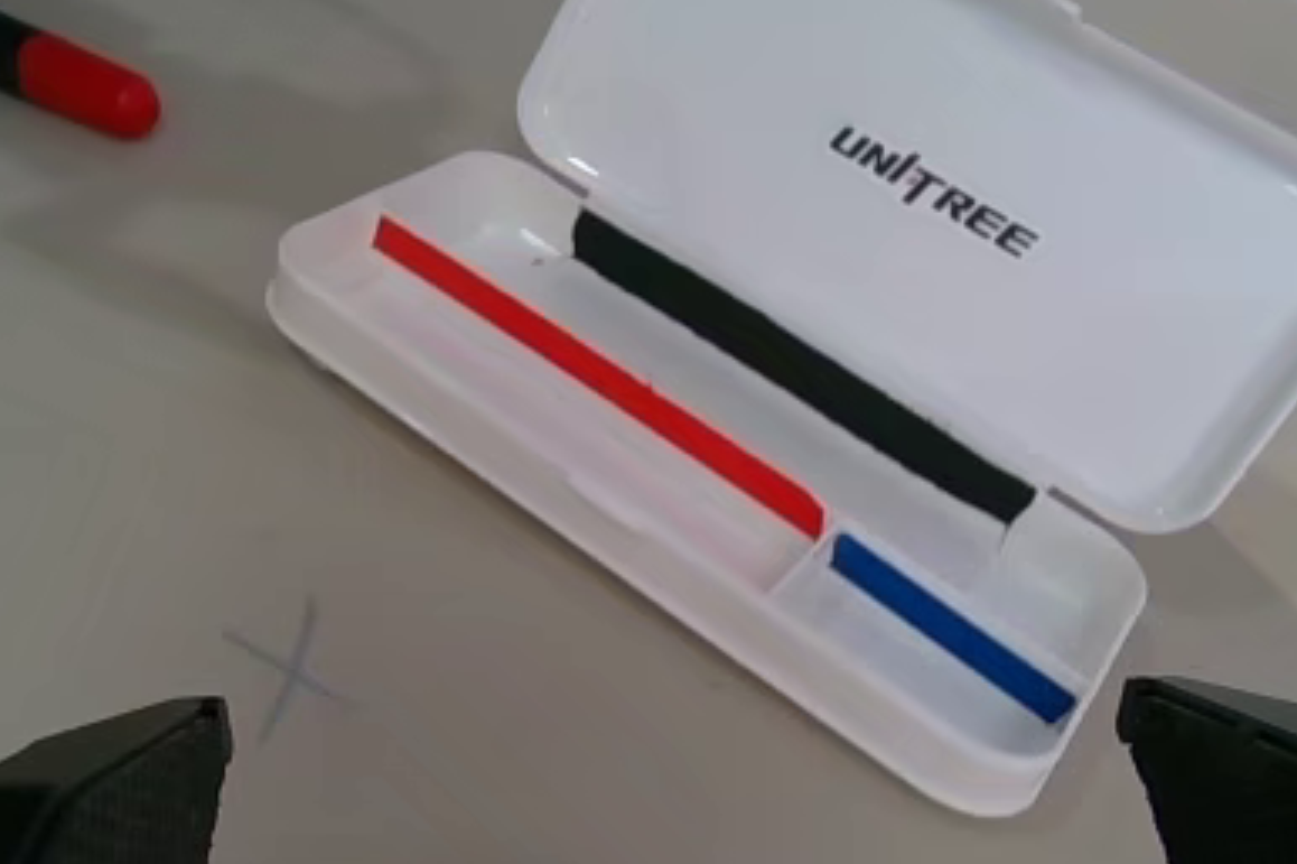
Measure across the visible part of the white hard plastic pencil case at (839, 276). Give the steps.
Actual size ≈ 19.3 cm
Endpoints: (535, 68), (1195, 521)
Size in the image = √((1195 − 535)² + (521 − 68)²) = 801 px
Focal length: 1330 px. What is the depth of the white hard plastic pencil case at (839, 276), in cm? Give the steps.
Depth = focal length × actual size / size in the image = 1330 × 19.3 / 801 = 32.0 cm
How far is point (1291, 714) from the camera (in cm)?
8.6
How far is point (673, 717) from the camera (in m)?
0.258
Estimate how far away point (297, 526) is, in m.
0.266
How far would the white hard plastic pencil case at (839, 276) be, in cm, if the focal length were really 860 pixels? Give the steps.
Depth = focal length × actual size / size in the image = 860 × 19.3 / 801 = 20.7 cm
